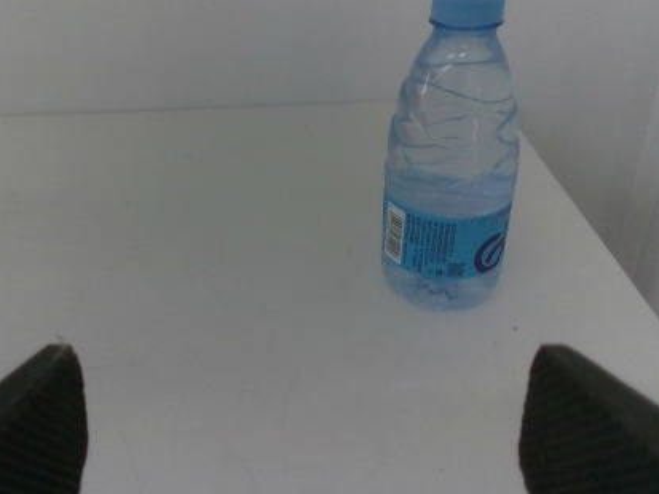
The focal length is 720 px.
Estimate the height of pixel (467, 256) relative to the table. about 4.2 cm
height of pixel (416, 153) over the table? about 9.5 cm
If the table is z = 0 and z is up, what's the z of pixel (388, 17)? about 8.1 cm
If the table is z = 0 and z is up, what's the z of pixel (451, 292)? about 1.7 cm
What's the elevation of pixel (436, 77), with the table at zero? about 13.2 cm
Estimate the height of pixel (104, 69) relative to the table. about 4.5 cm
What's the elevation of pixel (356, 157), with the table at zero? about 0.0 cm
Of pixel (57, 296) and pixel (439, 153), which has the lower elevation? pixel (57, 296)
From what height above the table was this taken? about 25.3 cm
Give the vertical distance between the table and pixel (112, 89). about 2.7 cm
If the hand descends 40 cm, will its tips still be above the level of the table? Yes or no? no
